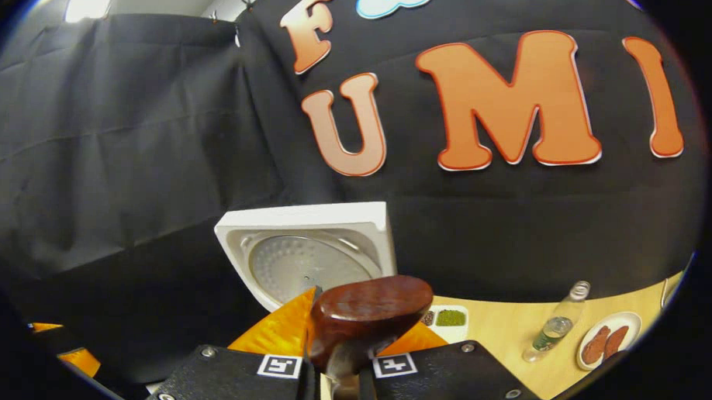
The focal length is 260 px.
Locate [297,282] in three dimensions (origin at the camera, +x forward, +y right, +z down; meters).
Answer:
(0.326, -0.079, 0.133)

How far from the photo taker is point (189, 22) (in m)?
0.708

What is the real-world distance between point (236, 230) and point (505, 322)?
596 mm

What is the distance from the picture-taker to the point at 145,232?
65.2 cm

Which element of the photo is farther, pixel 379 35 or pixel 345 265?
pixel 379 35

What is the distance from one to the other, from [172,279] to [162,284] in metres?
0.057

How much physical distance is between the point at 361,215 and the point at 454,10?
540mm

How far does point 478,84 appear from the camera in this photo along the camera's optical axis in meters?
0.415

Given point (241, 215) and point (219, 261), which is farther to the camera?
point (219, 261)

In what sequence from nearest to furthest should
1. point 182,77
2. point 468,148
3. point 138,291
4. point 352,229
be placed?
point 352,229 → point 468,148 → point 138,291 → point 182,77

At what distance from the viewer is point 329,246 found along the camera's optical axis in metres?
0.270

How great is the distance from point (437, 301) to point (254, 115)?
1046 millimetres

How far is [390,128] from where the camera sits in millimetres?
593

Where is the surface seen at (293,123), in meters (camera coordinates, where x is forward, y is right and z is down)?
(0.834, -0.222, -0.310)

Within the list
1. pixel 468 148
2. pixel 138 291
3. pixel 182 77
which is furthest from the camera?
pixel 182 77

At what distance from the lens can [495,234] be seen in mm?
516

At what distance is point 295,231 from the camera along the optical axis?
0.267 meters

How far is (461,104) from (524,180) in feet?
0.744

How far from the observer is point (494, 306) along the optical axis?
0.508 meters

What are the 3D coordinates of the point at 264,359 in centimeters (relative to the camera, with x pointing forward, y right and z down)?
(7.0, -3.1, 6.9)

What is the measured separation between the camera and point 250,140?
970 millimetres

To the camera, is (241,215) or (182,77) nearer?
(241,215)

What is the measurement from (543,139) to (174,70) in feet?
4.204
